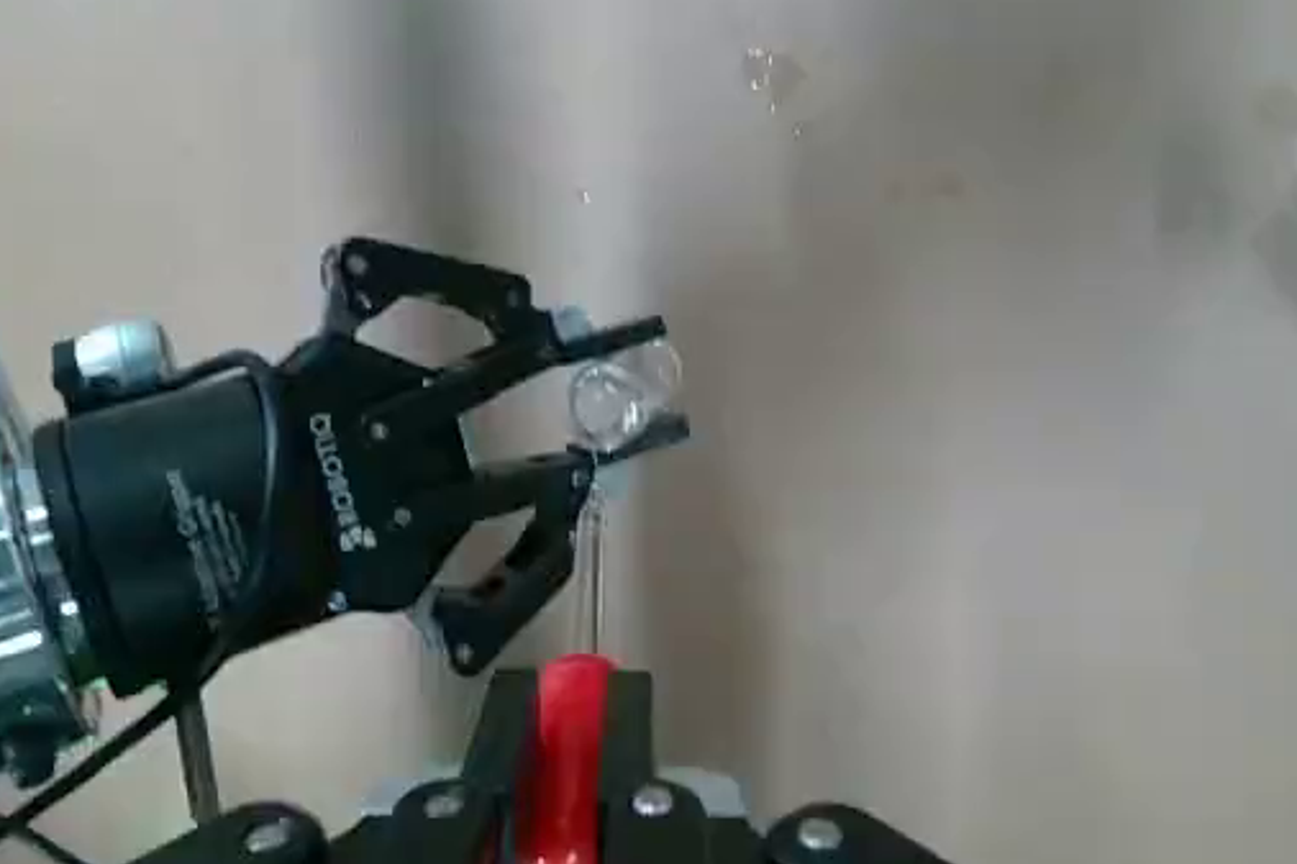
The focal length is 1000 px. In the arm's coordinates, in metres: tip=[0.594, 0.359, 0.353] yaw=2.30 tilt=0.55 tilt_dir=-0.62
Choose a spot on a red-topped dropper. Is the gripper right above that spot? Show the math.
Red-topped dropper: at (565, 790)
Where the gripper would land: (1015, 335)
Offset right in the picture: about 0.011 m, ignoring height (the point only appears left of the landing spot because of the viewpoint)
Offset up in the picture: about 0.003 m
Picture right, in the arm's axes = (cos(yaw), sin(yaw)) = (cos(2.30), sin(2.30)) = (-0.666, 0.746)
Picture up, in the arm's axes = (-sin(yaw), cos(yaw)) = (-0.746, -0.666)
Move = offset right * picture right + offset up * picture up = 0.011 * (-0.666, 0.746) + 0.003 * (-0.746, -0.666) = (-0.010, 0.006) m
New position = tip + move = (0.594, 0.359) + (-0.010, 0.006) = (0.584, 0.365) m
Distance to move = sqrt((-0.010)^2 + 0.006^2) = 0.012 m
Lined up (within 0.02 m)? 0.012 < 0.02, so yes
